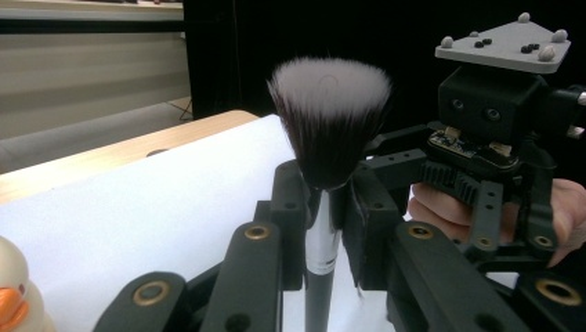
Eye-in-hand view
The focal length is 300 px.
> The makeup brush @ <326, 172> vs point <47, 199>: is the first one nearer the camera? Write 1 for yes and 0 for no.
1
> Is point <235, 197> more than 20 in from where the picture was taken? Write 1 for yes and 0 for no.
0
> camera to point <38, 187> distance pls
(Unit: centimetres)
Around 37.8 cm.
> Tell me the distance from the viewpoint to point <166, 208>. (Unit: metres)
Around 0.349 m.
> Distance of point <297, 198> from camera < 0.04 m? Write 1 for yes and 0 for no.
0
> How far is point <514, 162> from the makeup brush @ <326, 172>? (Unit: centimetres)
Around 13.8 cm.
